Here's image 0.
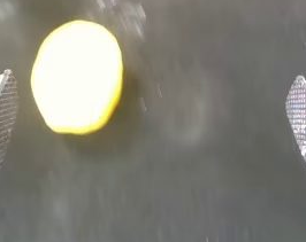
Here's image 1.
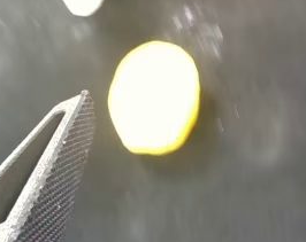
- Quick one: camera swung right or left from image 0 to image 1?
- left
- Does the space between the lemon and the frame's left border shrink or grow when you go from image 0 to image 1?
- grow
